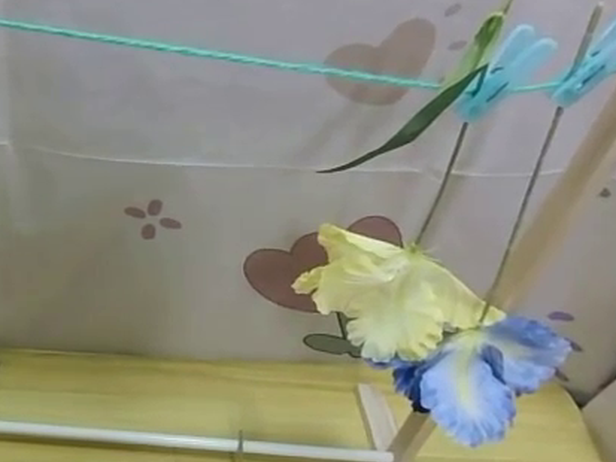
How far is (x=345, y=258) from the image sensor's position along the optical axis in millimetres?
493

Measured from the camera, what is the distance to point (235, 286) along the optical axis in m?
0.669

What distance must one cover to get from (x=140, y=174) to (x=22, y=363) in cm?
29.6

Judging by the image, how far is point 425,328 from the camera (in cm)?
51.2

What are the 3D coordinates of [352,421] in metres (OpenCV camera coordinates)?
(0.048, 0.220, 0.722)

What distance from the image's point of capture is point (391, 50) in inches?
21.57

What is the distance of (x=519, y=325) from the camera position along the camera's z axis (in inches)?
21.27

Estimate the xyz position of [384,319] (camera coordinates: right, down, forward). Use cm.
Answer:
(5.3, 7.1, 51.6)

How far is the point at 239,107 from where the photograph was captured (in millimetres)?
543

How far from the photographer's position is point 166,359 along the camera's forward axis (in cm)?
74.8

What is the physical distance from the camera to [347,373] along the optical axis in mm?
785

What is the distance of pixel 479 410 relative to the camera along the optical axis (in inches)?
19.91

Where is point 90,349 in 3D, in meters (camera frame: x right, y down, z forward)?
(-0.236, 0.143, 0.724)
